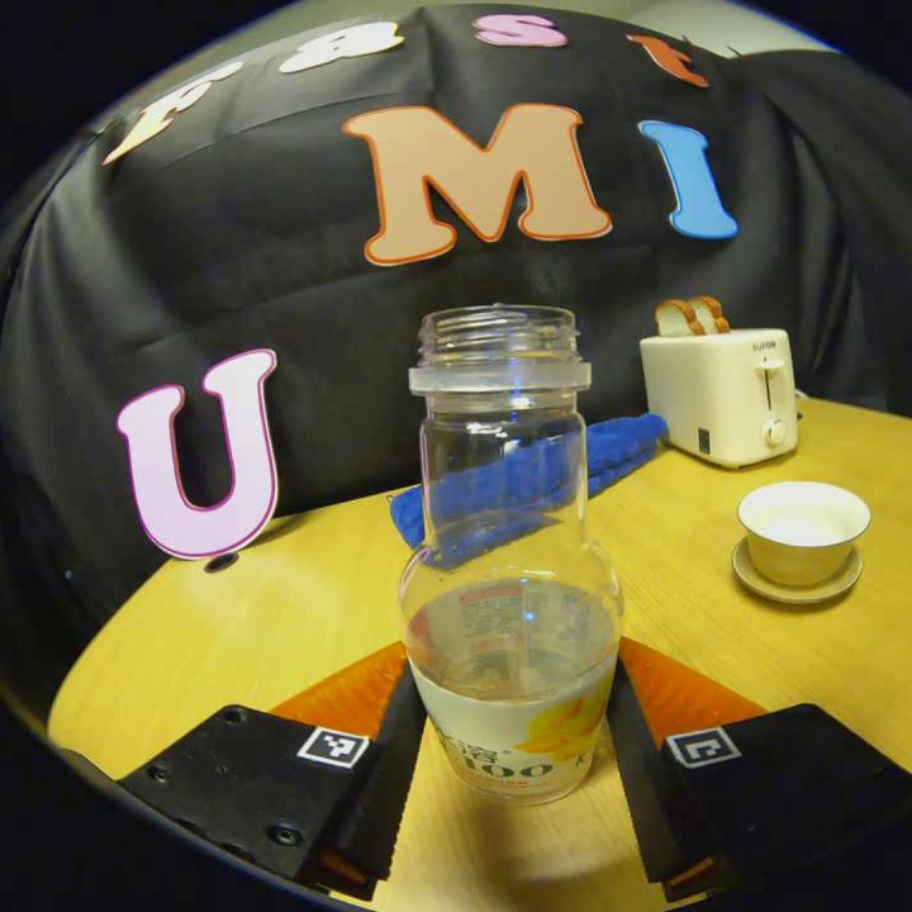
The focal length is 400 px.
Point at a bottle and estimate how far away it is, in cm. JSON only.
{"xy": [511, 587], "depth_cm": 8.2}
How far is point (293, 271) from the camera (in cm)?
41.9
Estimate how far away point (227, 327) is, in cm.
42.1
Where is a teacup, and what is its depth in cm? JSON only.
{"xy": [803, 517], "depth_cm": 21.4}
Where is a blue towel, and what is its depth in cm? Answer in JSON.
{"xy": [522, 483], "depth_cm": 8.1}
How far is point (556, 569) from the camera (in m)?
0.09
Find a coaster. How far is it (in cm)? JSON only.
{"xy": [787, 593], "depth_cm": 18.3}
